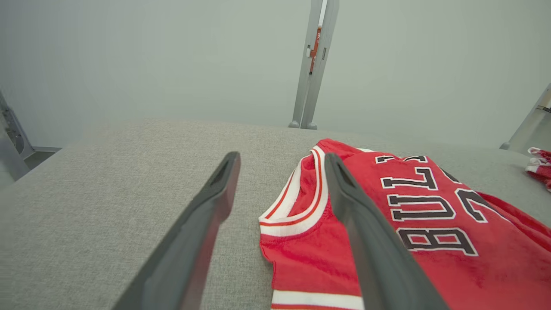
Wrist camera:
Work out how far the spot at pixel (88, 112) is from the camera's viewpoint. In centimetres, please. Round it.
about 71 centimetres
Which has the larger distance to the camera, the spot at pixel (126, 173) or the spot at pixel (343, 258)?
the spot at pixel (126, 173)
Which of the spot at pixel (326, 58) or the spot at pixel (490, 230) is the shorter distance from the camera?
the spot at pixel (490, 230)
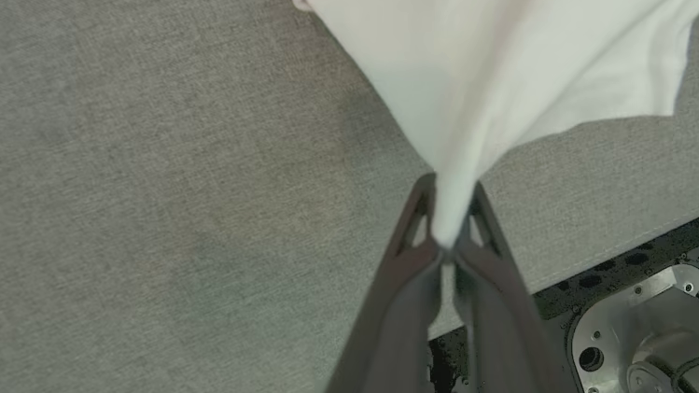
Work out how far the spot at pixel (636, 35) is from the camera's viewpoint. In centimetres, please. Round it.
about 13 centimetres
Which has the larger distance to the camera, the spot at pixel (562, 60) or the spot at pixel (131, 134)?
the spot at pixel (131, 134)
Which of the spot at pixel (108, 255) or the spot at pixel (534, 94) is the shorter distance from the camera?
the spot at pixel (534, 94)
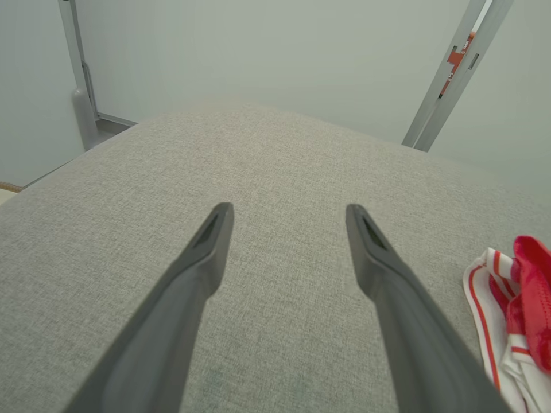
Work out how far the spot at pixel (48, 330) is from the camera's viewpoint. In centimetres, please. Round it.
about 17 centimetres
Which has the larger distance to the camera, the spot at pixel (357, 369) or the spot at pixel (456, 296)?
the spot at pixel (456, 296)
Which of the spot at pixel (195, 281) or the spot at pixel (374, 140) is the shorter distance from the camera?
the spot at pixel (195, 281)
